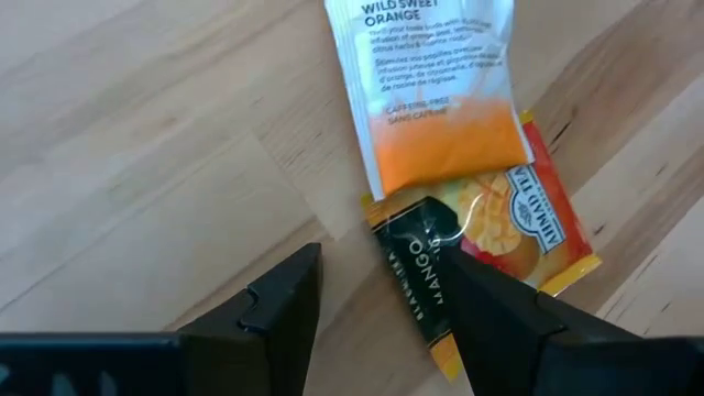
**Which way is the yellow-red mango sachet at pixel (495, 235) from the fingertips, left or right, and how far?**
0.04m to the right.

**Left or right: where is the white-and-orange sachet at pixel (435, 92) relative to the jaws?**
Right.

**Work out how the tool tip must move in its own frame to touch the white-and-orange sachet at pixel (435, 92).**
0.01m to the right, then 0.05m up, then 0.01m forward.

